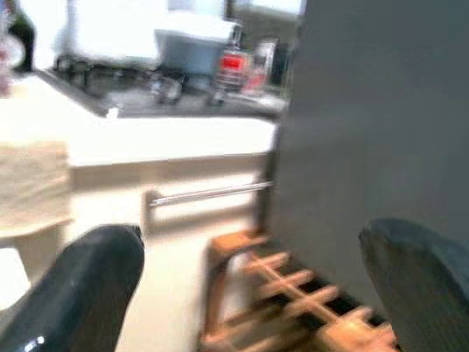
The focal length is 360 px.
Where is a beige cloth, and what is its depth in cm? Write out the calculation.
Position in the image: (7, 190)
Endpoints: (7, 142), (7, 236)
Size in pixels = 236 − 142 = 94 px
Actual size ≈ 8.4 cm
Depth = focal length × actual size ÷ size in pixels = 360 × 8.4 ÷ 94 = 32.2 cm
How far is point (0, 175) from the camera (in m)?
0.291
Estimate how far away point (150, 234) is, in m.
0.446
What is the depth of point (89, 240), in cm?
7.8
